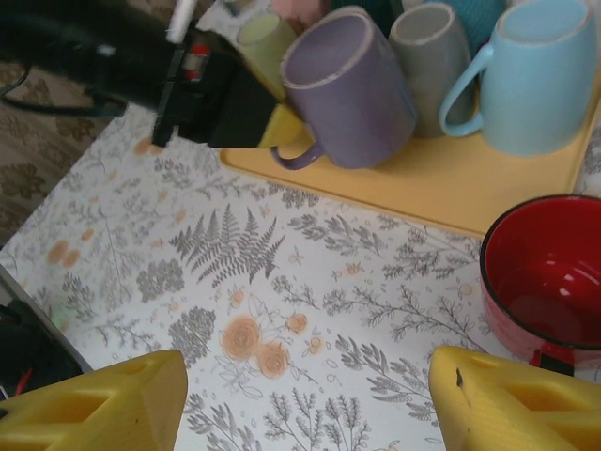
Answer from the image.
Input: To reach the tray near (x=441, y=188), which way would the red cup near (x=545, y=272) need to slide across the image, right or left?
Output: left
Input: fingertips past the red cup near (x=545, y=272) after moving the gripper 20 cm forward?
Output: yes
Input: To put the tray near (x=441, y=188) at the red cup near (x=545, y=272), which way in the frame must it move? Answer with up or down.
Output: down
